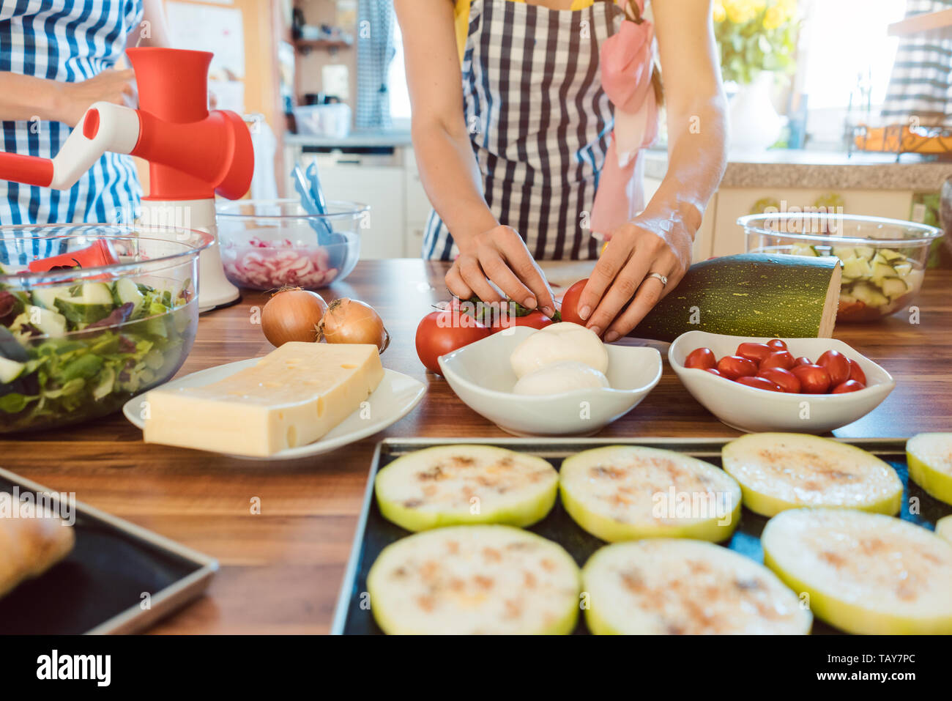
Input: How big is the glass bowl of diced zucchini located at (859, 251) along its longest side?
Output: ~7.8 in.
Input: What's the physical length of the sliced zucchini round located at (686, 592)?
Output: ~4.6 in.
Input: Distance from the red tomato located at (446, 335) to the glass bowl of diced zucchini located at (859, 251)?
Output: ~18.3 in.
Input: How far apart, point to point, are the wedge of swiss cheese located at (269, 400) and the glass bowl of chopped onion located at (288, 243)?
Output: ~18.8 in.
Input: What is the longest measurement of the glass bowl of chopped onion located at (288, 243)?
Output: ~6.3 in.
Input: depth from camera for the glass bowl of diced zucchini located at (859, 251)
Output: ~35.9 in.
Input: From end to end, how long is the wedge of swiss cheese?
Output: ~6.3 in.
